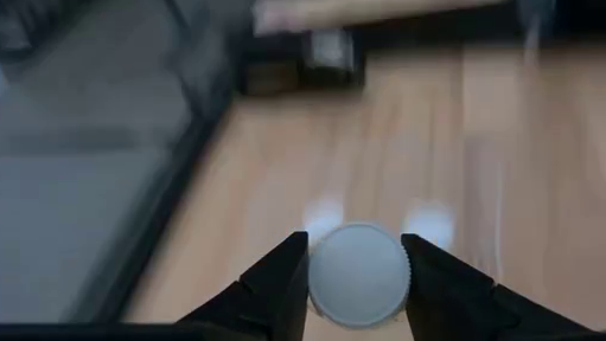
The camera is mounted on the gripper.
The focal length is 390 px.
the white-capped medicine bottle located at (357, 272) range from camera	9.4 cm.
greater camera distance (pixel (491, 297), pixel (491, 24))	Pixel (491, 24).
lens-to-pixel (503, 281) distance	23.0 cm.
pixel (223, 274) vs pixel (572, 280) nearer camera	Pixel (572, 280).
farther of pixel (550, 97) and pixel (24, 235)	Pixel (24, 235).
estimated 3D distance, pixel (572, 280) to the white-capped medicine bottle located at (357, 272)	19.6 cm.
